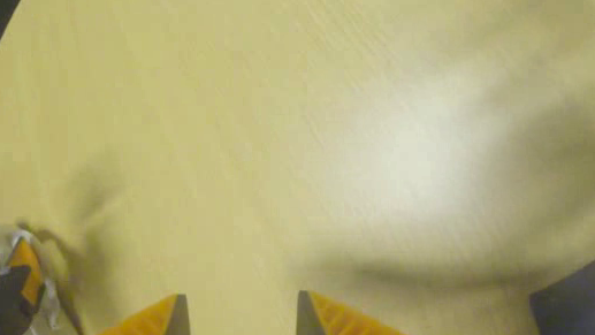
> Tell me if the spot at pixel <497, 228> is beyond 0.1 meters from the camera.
Yes.
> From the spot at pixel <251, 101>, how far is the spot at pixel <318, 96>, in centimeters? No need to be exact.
Estimated: 5 centimeters.
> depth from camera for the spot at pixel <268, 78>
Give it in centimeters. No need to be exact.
Estimated at 24 centimeters.
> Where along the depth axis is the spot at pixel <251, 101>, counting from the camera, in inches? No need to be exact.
10 inches, roughly.
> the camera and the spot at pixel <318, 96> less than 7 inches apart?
No.
